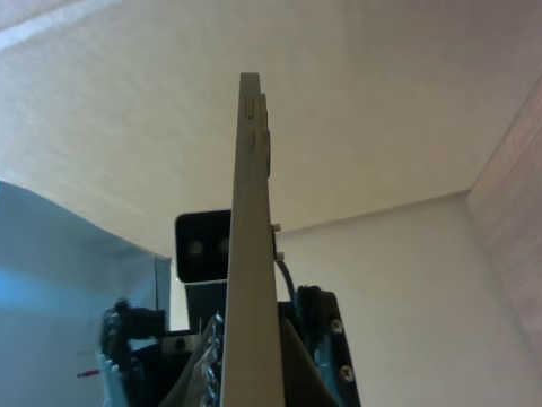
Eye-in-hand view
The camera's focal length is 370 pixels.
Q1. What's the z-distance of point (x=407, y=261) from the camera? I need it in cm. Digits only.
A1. 89.9

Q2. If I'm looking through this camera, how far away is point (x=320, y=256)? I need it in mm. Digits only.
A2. 949

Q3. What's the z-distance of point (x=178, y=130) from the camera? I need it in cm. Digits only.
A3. 48.9

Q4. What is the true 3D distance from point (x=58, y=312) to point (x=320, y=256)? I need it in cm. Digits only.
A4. 123.5

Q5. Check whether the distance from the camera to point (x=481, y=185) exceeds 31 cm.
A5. Yes.

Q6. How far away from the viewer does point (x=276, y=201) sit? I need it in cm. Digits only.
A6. 73.2

